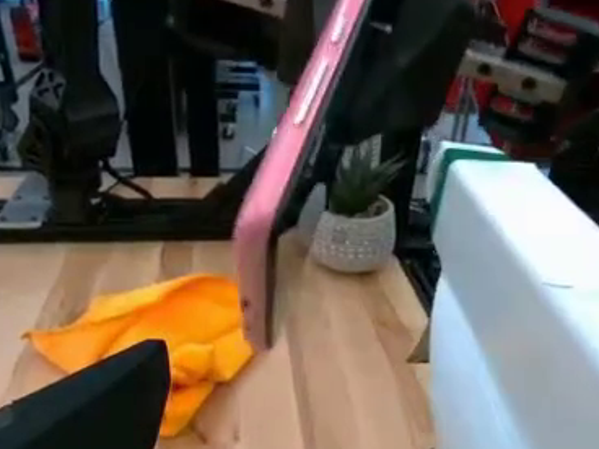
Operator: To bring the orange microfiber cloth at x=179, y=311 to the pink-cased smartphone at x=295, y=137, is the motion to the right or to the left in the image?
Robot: Right.
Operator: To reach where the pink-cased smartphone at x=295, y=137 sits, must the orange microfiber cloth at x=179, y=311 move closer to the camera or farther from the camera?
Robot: Closer.
